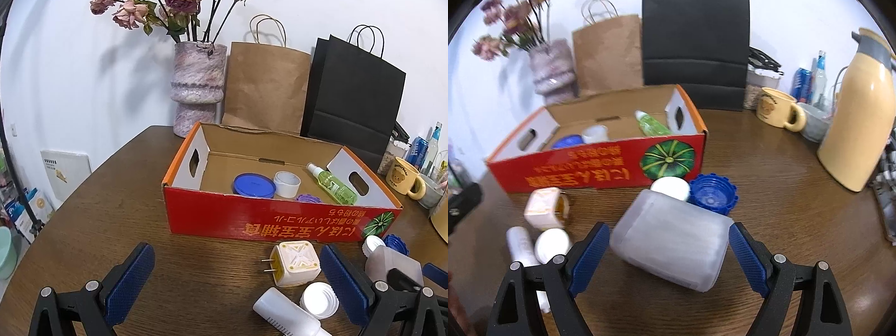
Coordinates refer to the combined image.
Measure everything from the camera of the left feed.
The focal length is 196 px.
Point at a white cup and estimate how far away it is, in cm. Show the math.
Position in the image: (287, 184)
Opposite edges: (273, 180), (298, 189)
Size in the image = √((298 − 273)² + (189 − 180)²) = 27 px
Actual size ≈ 4.3 cm
Depth = focal length × actual size ÷ size in the image = 196 × 4.3 ÷ 27 = 31.2 cm
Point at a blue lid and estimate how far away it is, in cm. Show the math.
Position in the image: (254, 184)
Opposite edges: (233, 184), (275, 187)
Size in the image = √((275 − 233)² + (187 − 184)²) = 42 px
Actual size ≈ 6.6 cm
Depth = focal length × actual size ÷ size in the image = 196 × 6.6 ÷ 42 = 30.8 cm
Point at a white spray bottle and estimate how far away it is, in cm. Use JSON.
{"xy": [296, 323], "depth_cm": 12.5}
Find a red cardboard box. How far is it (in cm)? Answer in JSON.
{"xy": [270, 220], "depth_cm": 20.4}
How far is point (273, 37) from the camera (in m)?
0.396
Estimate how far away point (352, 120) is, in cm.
40.0
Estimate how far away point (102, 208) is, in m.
0.229
